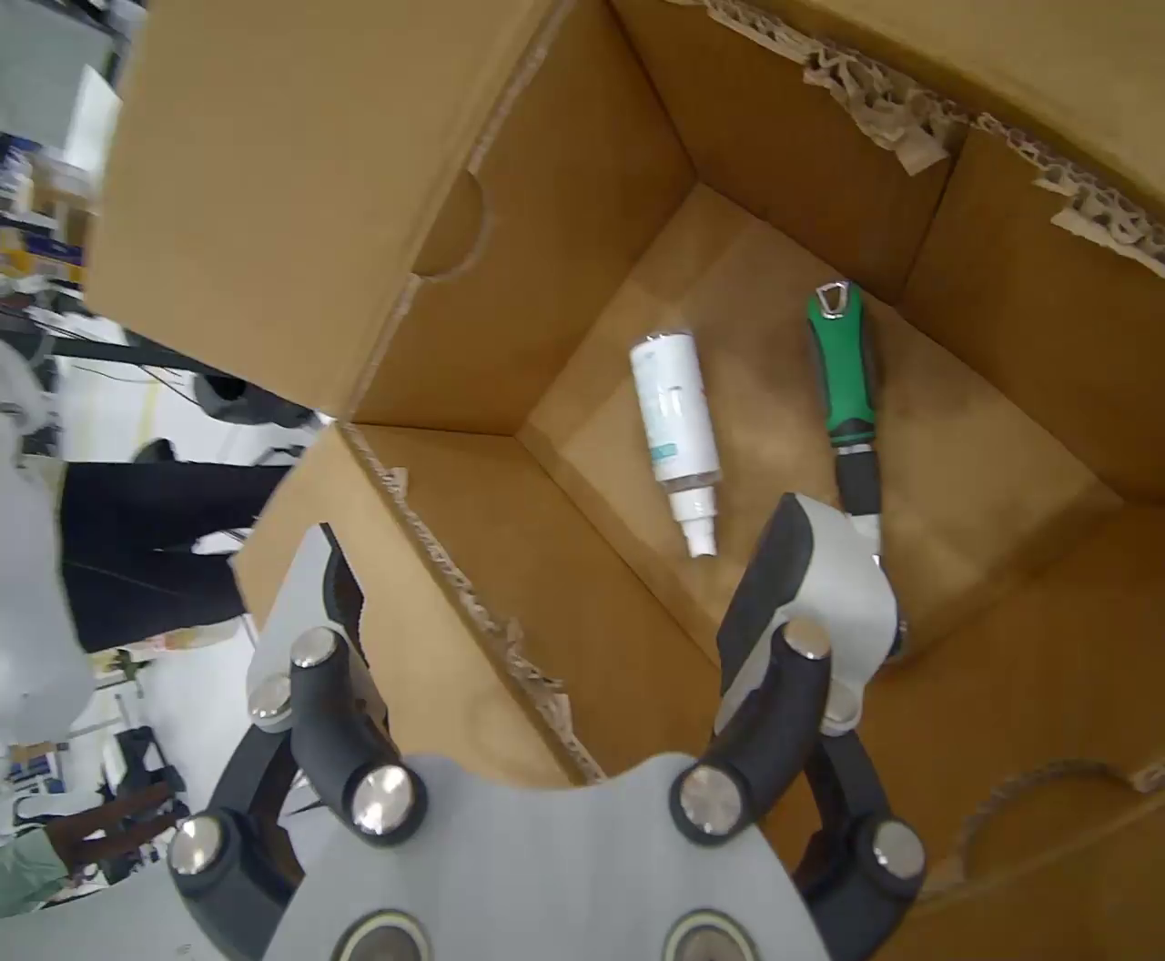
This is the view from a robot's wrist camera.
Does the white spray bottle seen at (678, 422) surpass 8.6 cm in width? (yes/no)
no
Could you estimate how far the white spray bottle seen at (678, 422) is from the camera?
25.9 cm
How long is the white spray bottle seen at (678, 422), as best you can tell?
13.7 cm
